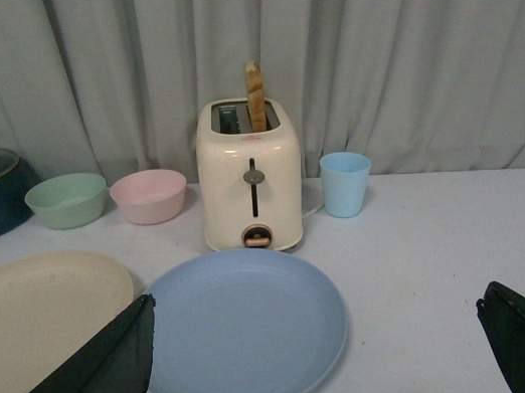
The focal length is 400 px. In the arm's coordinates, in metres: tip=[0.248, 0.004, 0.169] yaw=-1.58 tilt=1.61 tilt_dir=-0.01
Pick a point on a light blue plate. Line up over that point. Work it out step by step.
Light blue plate: pixel (238, 331)
Spot straight below the gripper: below the image
Offset right in the image ≈ -0.050 m
Offset up in the image ≈ 0.242 m
Image right, in the arm's axes = (cos(yaw), sin(yaw)) = (cos(-1.58), sin(-1.58)) = (-0.009, -1.000)
Image up, in the arm's axes = (-sin(yaw), cos(yaw)) = (1.000, -0.009)
Move = offset right × image right + offset up × image up = -0.050 × (-0.009, -1.000) + 0.242 × (1.000, -0.009) = (0.242, 0.048) m
Target = tip + move = (0.248, 0.004) + (0.242, 0.048) = (0.490, 0.052) m
Length of the move = √(0.242² + 0.048²) = 0.247 m
Lined up before the move (within 0.02 m)? 0.247 ≥ 0.02, so no
